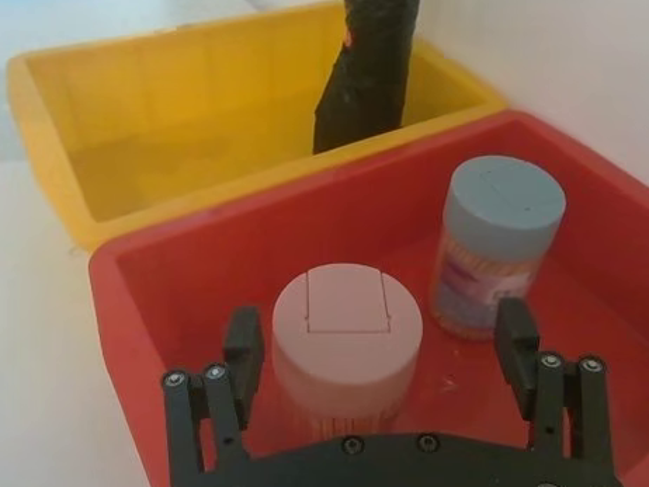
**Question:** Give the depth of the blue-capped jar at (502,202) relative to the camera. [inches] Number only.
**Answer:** 8.8

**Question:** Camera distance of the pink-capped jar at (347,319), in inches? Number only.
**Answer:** 7.0

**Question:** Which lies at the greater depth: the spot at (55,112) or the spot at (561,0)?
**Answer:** spot at (55,112)

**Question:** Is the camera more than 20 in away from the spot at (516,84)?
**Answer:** No

